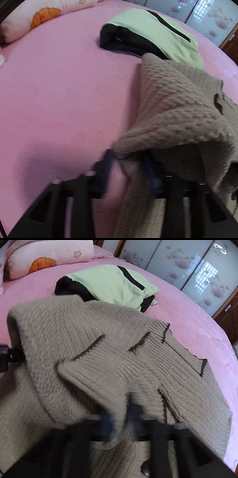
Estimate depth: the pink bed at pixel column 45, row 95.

5 inches

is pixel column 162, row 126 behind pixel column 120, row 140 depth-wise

No

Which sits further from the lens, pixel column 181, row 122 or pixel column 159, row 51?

Pixel column 159, row 51

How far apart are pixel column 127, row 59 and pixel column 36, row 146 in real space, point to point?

7 inches

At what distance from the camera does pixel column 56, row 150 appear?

4 inches

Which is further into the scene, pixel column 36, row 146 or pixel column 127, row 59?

Pixel column 127, row 59

